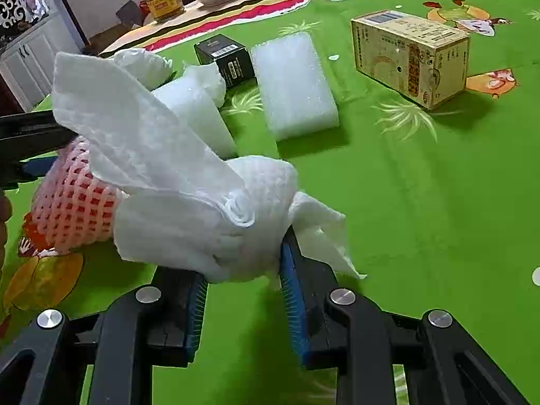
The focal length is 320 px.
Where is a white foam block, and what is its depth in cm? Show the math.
Pixel: (296, 87)
Edge pixels: (260, 94), (326, 77)
Span in the image = √((326 - 260)² + (94 - 77)²) = 68 px
Actual span ≈ 5.0 cm
Distance = focal length × actual span / span in the image = 320 × 5.0 / 68 = 23.5 cm
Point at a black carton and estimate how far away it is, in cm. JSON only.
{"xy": [228, 61], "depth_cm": 32.9}
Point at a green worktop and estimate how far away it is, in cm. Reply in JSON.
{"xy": [500, 229], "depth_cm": 12.7}
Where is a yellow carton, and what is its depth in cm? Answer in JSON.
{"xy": [411, 61], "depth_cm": 21.0}
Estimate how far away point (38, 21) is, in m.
2.713
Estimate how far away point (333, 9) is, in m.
0.439
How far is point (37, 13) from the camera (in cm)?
268.6
